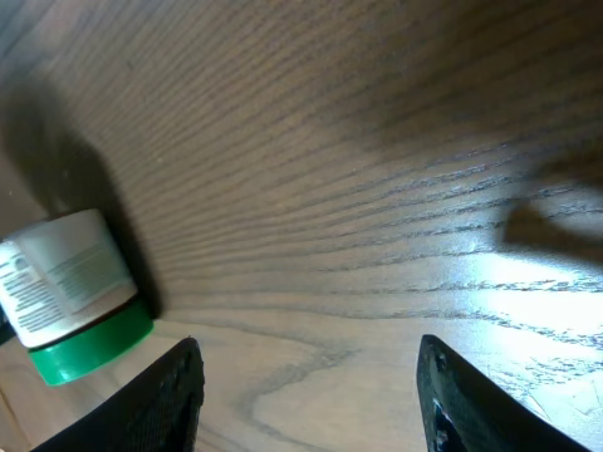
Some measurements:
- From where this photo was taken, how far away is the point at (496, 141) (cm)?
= 10.3
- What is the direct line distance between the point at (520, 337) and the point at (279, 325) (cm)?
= 10.1
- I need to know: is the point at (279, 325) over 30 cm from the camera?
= no
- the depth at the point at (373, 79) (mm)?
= 117
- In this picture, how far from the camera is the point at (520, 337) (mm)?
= 116
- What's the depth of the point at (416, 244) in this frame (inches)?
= 5.0
